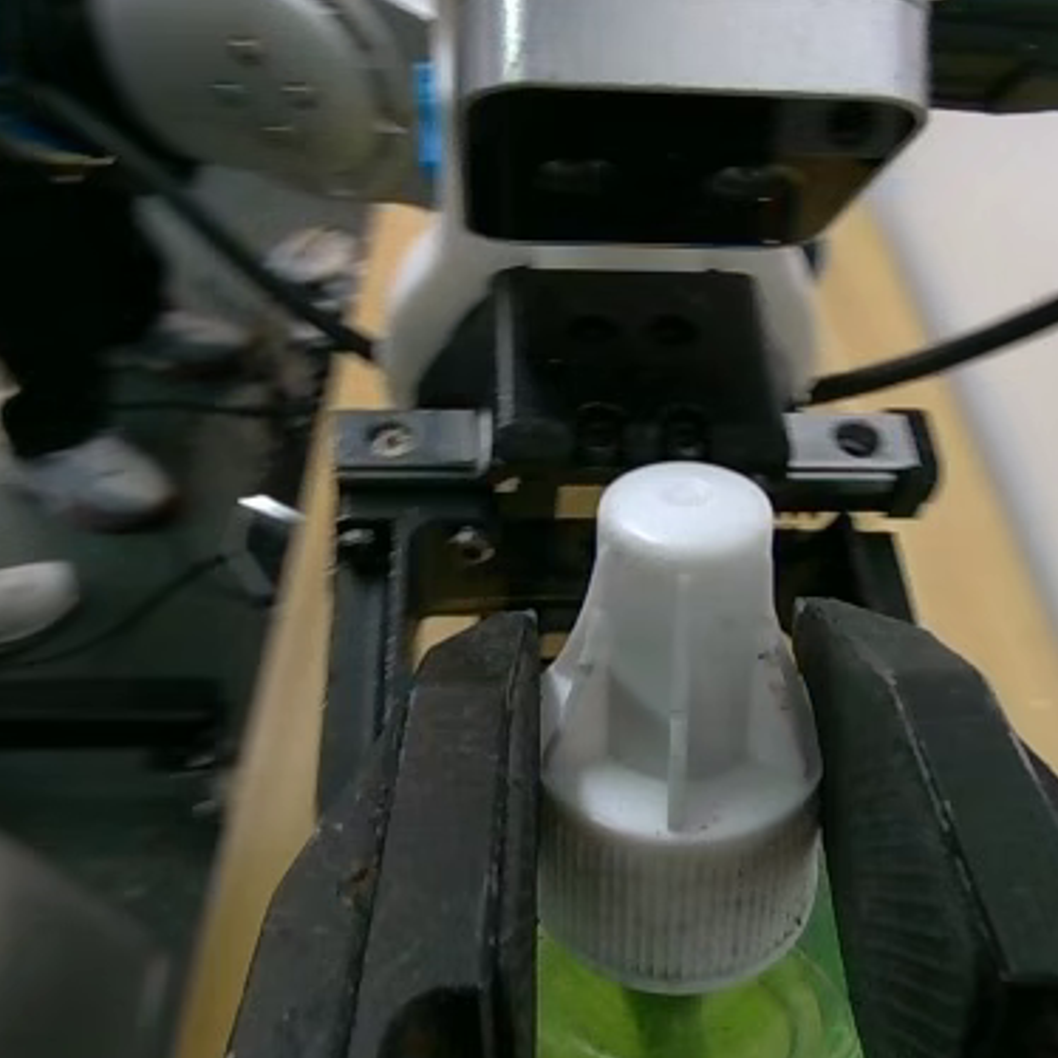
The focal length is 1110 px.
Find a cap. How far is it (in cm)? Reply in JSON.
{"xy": [680, 762], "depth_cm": 8.7}
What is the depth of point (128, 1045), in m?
0.387
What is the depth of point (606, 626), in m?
0.087
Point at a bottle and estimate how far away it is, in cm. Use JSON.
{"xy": [700, 1050], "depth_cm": 10.0}
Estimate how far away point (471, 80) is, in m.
0.094
